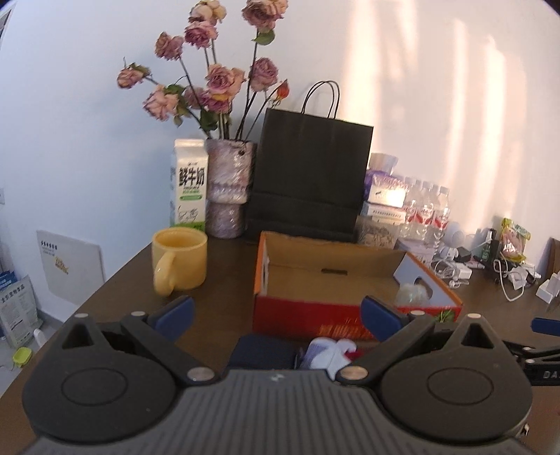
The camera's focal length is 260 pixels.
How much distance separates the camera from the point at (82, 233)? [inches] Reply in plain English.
As far as I can tell, the point at (82, 233) is 31in from the camera.

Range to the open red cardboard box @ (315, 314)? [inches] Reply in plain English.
The distance from the camera to the open red cardboard box @ (315, 314) is 12in.

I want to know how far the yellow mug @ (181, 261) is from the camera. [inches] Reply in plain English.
Seen from the camera, the yellow mug @ (181, 261) lies at a depth of 15in.

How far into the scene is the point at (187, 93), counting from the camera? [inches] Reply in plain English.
The estimated depth of the point at (187, 93) from the camera is 21in.

